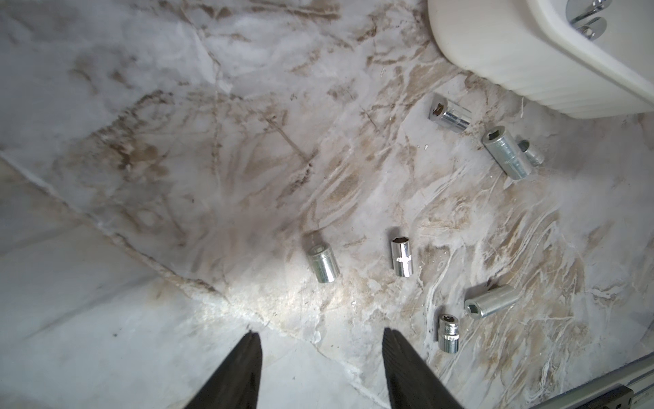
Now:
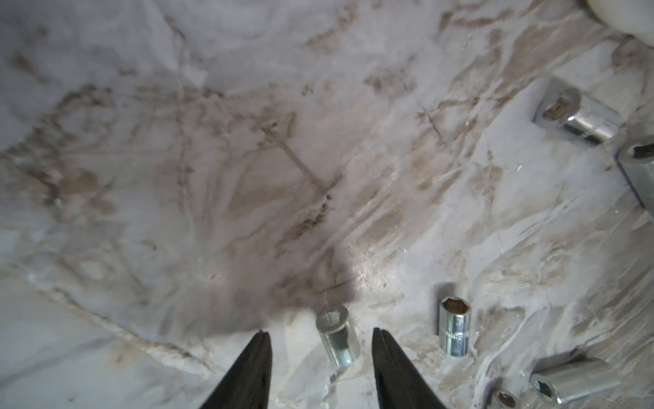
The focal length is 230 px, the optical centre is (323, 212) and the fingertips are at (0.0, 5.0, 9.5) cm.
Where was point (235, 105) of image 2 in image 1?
[250, 105]
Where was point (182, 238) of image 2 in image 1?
[212, 193]
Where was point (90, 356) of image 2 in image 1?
[135, 292]
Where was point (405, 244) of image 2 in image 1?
[362, 198]
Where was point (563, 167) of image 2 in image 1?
[452, 147]
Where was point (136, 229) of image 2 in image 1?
[180, 186]
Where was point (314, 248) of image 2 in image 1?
[303, 201]
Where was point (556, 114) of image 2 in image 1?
[439, 113]
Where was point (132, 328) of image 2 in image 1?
[171, 266]
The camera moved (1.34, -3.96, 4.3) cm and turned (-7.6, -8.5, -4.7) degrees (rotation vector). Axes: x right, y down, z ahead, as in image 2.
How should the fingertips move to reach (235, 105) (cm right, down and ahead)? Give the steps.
Same point in image 1: (250, 105)
Lens distortion: small
Corrected for the turn = (250, 105) rotated by (7.6, 8.5, 4.7) degrees = (293, 65)
Shift in x = 293 - 235 = 58 px
Pixels from centre = 293 - 323 = -30 px
Depth = (focal length * move right - pixels from centre * move ahead) / shift = (230 * 1.34 - (-30) * 4.3) / 58 = (308.2 - (-129)) / 58 = 437.2 / 58 = 7.5 cm
Right of the camera: about -2.9 cm
Down from the camera: about -3.3 cm
Offset = (right, down, depth) - fingertips = (-2.9, -3.3, 7.5) - (0.0, 5.0, 9.5) = (-2.9, -8.3, -2.0) cm
Between the fingers? no
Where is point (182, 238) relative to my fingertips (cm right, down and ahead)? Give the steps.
Same point in image 1: (212, 193)
Lens distortion: small
Corrected for the turn = (212, 193) rotated by (7.6, 8.5, 4.7) degrees = (253, 156)
Shift in y = 156 - 238 = -82 px
Pixels from centre = 156 - 212 = -56 px
Depth = (focal length * move down - pixels from centre * move ahead) / shift = (230 * (-3.96) - (-56) * 4.3) / (-82) = (-910.8 - (-240.8)) / (-82) = -670 / (-82) = 8.2 cm
Right of the camera = (x - centre x) * depth / focal length = (182 - 323) * 8.2 / 230 = -5.0 cm
Down from the camera = (y - centre y) * depth / focal length = (238 - 212) * 8.2 / 230 = 0.9 cm
Offset = (right, down, depth) - fingertips = (-5.0, 0.9, 8.2) - (0.0, 5.0, 9.5) = (-5.0, -4.1, -1.3) cm
Between the fingers? no
